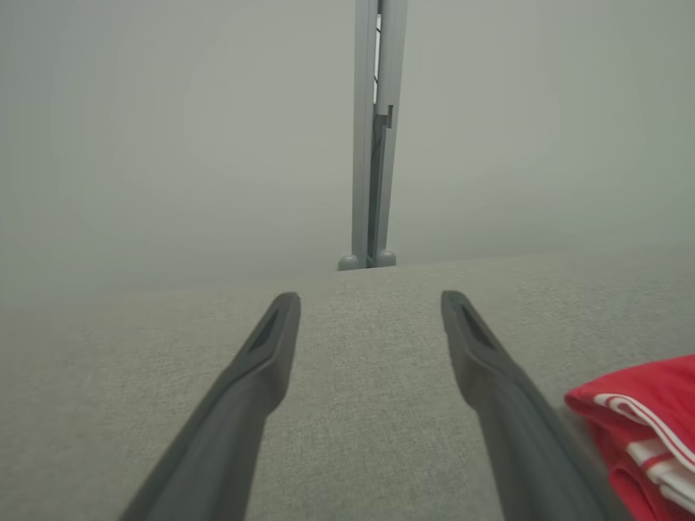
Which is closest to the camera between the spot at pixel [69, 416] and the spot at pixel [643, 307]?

spot at pixel [69, 416]

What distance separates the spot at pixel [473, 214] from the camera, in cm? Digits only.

68.6

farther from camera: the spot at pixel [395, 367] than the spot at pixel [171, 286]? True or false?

false

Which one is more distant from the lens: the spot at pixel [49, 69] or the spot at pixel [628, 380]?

spot at pixel [49, 69]

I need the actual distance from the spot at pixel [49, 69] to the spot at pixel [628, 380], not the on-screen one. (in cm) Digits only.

70.0

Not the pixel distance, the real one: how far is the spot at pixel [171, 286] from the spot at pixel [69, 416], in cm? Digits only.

45.9

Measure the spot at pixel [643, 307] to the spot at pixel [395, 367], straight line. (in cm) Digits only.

25.5

